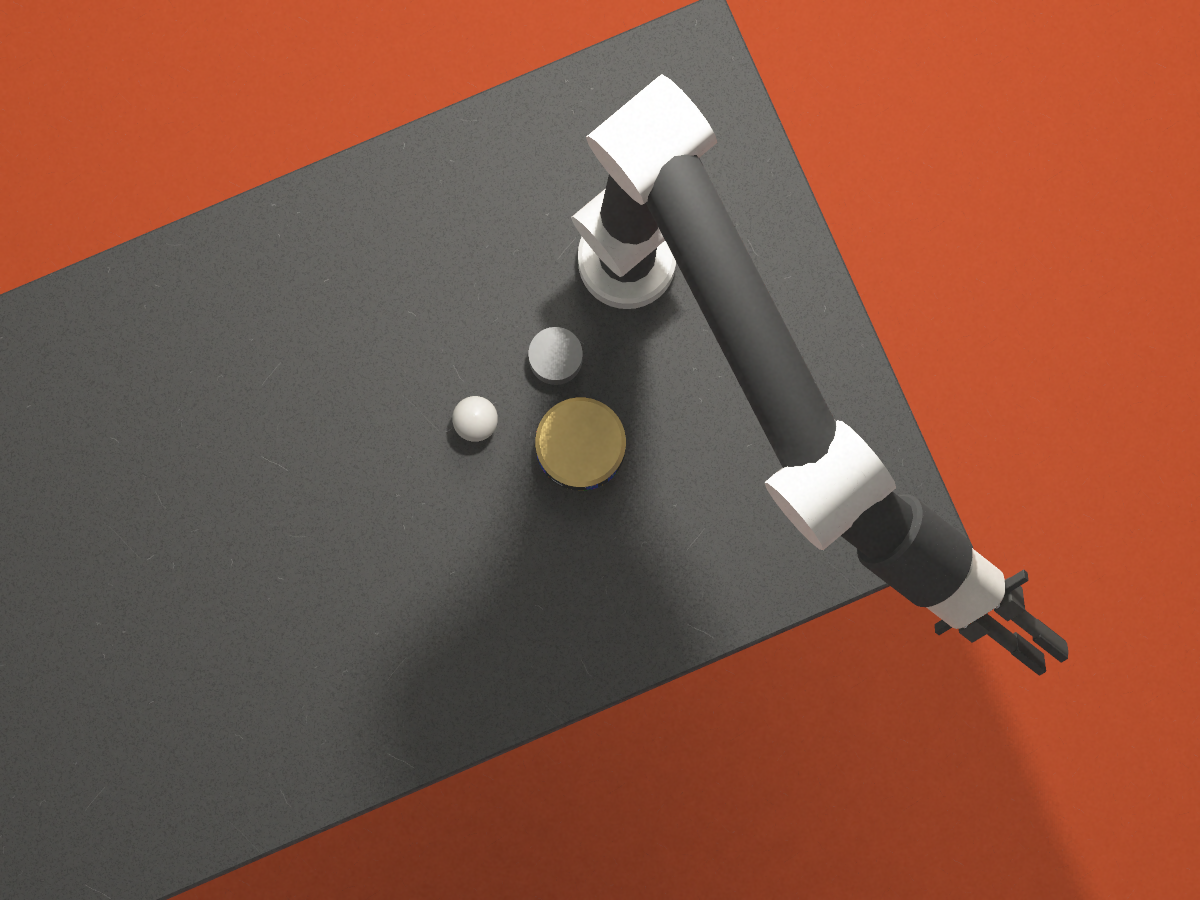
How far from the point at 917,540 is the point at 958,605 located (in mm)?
88

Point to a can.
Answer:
(580, 444)

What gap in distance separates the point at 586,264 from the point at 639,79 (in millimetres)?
198

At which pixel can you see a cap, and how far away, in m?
(555, 355), 3.405 m

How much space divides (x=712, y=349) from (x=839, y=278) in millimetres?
139

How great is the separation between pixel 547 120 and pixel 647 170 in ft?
2.071

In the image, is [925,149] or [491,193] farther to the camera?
[925,149]

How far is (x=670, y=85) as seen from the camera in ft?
9.376

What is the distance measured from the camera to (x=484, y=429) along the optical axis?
338.6 cm

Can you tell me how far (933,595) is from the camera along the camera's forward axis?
292.1 cm

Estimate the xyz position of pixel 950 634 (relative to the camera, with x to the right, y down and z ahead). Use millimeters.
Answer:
(409, 215, 4220)

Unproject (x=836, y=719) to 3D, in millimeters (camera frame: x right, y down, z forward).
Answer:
(275, 314, 4205)

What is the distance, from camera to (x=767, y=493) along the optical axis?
3414 millimetres

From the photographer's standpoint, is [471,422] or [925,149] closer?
[471,422]

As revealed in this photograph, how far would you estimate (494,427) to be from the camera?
339.5 cm

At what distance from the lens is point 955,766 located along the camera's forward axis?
419.7 centimetres

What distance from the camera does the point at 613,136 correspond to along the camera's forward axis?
285.0 cm

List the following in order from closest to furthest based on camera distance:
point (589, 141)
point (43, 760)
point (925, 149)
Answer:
point (589, 141), point (43, 760), point (925, 149)

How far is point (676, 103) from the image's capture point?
2.850 metres
